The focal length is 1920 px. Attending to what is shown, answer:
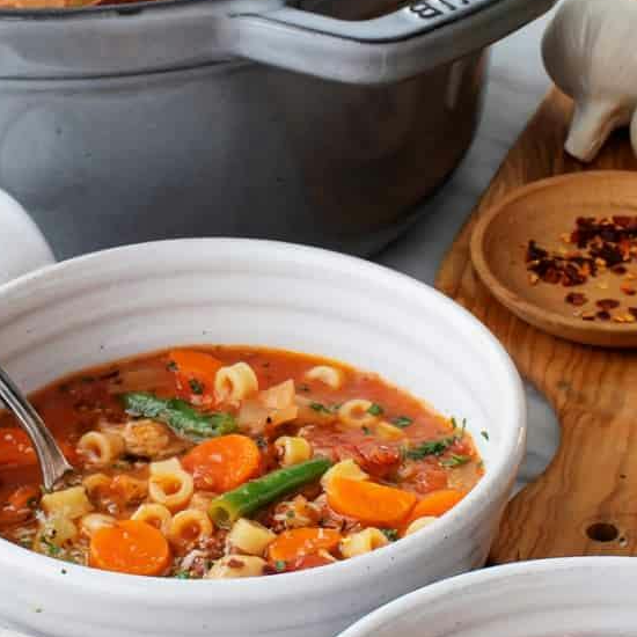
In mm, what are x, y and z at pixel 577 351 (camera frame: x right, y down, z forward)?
(380, 48, 2809)

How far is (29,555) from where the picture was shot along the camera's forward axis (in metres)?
2.04

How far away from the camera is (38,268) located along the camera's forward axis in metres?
2.47

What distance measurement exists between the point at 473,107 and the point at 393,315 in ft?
2.03

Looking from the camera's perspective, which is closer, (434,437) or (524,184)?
(434,437)

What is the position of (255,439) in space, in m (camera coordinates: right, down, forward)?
(-0.08, 0.15, 2.36)

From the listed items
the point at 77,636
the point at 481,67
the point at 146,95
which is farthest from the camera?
the point at 481,67

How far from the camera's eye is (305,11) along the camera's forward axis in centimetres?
241

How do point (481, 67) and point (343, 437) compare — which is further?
point (481, 67)

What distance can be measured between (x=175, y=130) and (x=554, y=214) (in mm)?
741

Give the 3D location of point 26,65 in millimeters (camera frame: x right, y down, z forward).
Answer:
(-362, -313, 2419)

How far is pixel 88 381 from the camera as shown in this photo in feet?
8.20

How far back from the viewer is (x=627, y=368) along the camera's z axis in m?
2.79

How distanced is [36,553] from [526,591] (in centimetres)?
54

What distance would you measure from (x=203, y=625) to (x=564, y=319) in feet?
3.12

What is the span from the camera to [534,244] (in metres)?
2.97

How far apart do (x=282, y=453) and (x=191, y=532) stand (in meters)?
0.18

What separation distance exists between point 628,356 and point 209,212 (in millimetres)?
651

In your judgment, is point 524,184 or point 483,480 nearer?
point 483,480

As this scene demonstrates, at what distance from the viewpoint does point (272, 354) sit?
8.32ft

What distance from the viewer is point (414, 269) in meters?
3.02

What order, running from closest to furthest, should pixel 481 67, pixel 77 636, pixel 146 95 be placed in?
1. pixel 77 636
2. pixel 146 95
3. pixel 481 67

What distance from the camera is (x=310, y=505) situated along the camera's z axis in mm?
2241
